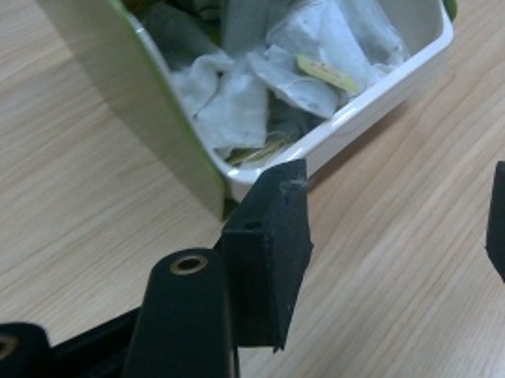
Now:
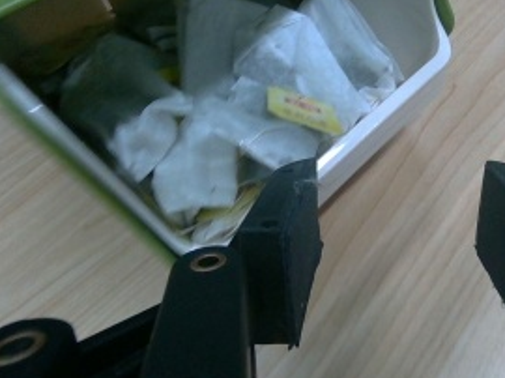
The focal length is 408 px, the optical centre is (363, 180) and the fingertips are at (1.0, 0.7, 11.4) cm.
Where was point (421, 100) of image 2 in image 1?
[425, 74]
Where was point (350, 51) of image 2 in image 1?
[366, 31]
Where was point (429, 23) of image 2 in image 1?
[435, 11]
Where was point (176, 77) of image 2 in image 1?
[218, 41]
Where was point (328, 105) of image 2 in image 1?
[345, 74]
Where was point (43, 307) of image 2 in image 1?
[82, 239]
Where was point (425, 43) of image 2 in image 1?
[431, 27]
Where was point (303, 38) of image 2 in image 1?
[327, 16]
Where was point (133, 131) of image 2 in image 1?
[185, 77]
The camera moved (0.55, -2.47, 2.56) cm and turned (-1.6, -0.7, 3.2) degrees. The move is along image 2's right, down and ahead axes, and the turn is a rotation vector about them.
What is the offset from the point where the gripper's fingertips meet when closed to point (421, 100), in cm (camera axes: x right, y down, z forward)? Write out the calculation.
Same point in image 1: (425, 74)
Lens distortion: small
Without the rotation = (425, 74) rotated by (1.6, 0.7, -3.2) degrees = (424, 58)
Shift in y = 58 - 100 = -42 px
Pixels from centre = 58 - 180 = -122 px
Depth = (focal length × move down - pixels from centre × move ahead) / shift = (408 × (-2.47) - (-122) × 2.56) / (-42) = (-1007.76 - (-312.32)) / (-42) = -695.44 / (-42) = 16.6 cm
Right of the camera = (x - centre x) × depth / focal length = (421 - 363) × 16.6 / 408 = 2.4 cm
Down from the camera = (y - centre y) × depth / focal length = (100 - 180) × 16.6 / 408 = -3.3 cm
Offset = (right, down, depth) - fingertips = (2.4, -3.3, 16.6) - (1.0, 0.7, 11.4) = (1.4, -4.0, 5.2) cm
Between the fingers? no
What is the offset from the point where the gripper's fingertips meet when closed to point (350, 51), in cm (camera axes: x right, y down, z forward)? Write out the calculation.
Same point in image 1: (366, 31)
Lens distortion: small
Without the rotation = (366, 31) rotated by (1.6, 0.7, -3.2) degrees = (362, 18)
Shift in y = 18 - 51 = -33 px
Pixels from centre = 18 - 180 = -162 px
Depth = (focal length × move down - pixels from centre × move ahead) / shift = (408 × (-2.47) - (-162) × 2.56) / (-33) = (-1007.76 - (-414.72)) / (-33) = -593.04 / (-33) = 18.0 cm
Right of the camera = (x - centre x) × depth / focal length = (350 - 363) × 18.0 / 408 = -0.6 cm
Down from the camera = (y - centre y) × depth / focal length = (51 - 180) × 18.0 / 408 = -5.7 cm
Offset = (right, down, depth) - fingertips = (-0.6, -5.7, 18.0) - (1.0, 0.7, 11.4) = (-1.6, -6.4, 6.6) cm
Between the fingers? no
